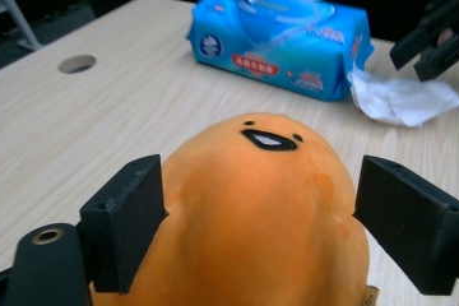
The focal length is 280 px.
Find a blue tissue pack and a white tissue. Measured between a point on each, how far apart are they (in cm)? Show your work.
Blue tissue pack: at (292, 43), depth ≈ 29.2 cm
White tissue: at (399, 102), depth ≈ 28.1 cm
Difference across the image ≈ 12.5 cm
Depth difference = 29.2 - 28.1 = 1.1 cm
Total distance = sqrt(difference across the image^2 + depth difference^2) = sqrt(12.5^2 + 1.1^2) = 12.5 cm
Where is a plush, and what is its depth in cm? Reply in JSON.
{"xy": [259, 244], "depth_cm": 8.4}
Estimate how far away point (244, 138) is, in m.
0.115
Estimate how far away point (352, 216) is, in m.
0.112
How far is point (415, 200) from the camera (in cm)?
7.5
